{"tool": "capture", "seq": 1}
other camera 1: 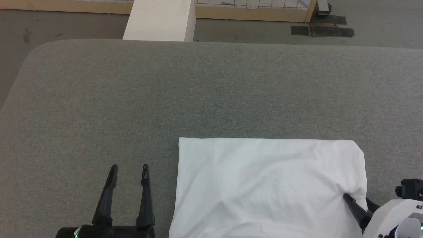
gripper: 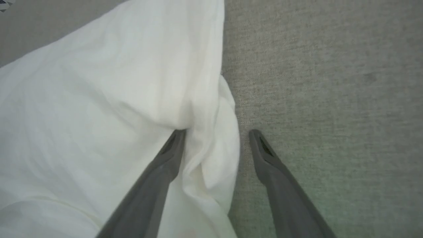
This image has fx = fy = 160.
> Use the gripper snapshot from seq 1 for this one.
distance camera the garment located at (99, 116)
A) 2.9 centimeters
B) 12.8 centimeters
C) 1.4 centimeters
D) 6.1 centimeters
B
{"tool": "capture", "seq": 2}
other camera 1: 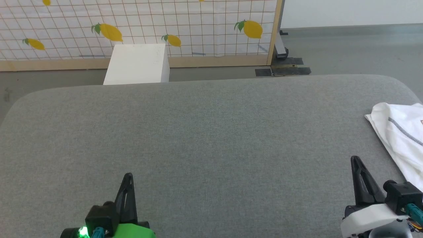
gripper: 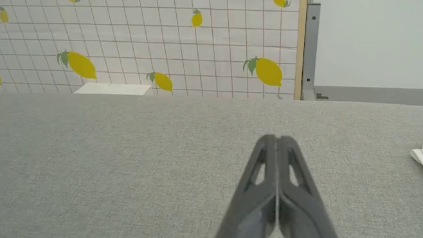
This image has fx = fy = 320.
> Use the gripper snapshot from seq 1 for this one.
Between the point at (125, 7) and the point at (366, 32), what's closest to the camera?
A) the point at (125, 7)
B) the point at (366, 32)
B
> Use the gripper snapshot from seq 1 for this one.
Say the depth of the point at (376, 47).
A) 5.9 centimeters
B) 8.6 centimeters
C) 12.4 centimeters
B
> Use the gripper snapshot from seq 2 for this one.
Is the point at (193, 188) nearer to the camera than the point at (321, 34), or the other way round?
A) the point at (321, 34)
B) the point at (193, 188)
B
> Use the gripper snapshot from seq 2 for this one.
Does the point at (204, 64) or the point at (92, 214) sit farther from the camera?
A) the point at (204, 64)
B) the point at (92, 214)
A
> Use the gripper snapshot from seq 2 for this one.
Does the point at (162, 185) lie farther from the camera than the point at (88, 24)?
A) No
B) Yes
A
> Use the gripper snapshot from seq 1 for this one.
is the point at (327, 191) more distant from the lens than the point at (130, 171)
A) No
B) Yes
A
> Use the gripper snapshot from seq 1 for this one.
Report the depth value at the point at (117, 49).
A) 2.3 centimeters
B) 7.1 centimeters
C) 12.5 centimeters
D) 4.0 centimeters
C
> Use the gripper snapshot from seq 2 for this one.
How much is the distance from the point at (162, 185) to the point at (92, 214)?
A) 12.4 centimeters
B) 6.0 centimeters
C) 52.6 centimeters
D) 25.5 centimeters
B
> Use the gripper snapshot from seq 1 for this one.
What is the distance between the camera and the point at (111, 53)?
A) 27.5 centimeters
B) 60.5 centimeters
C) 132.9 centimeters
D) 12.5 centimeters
D
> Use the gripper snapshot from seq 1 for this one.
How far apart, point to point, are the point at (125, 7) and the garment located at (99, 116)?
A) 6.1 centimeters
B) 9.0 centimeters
B
